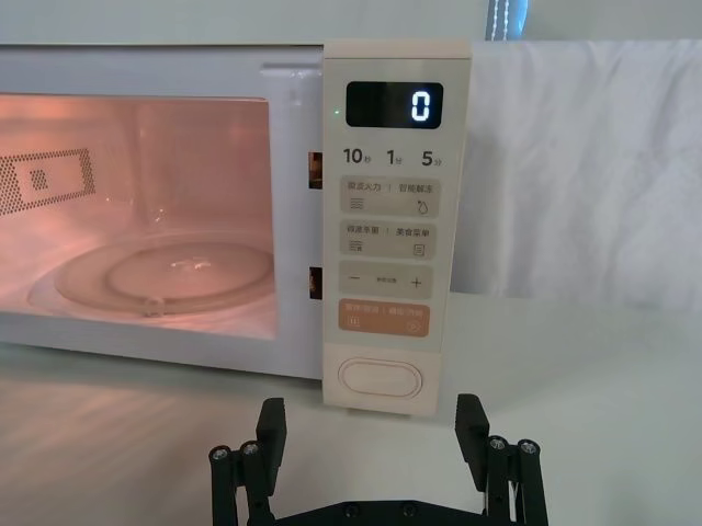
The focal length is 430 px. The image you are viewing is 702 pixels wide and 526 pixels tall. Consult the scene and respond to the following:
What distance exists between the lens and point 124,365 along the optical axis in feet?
1.21

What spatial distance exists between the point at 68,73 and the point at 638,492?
430 millimetres

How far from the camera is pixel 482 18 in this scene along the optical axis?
689 millimetres

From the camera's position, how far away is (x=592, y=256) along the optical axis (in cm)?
58.7

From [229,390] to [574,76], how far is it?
1.721 feet

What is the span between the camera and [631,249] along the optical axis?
1.878ft

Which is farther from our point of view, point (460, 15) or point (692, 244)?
point (460, 15)

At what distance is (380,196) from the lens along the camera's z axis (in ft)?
0.83

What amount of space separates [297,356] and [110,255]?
0.30 m

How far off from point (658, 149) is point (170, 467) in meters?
0.62

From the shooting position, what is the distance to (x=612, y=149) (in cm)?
53.8

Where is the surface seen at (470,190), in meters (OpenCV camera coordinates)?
(0.162, -0.102, 0.585)

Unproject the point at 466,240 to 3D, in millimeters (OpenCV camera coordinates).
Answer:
(164, -35, 610)

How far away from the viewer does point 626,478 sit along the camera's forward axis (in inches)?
10.82

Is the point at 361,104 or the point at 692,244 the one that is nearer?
the point at 361,104

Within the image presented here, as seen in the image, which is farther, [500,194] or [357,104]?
[500,194]

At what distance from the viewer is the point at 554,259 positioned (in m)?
0.60

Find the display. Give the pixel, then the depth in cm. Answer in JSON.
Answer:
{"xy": [396, 106], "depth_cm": 23.5}
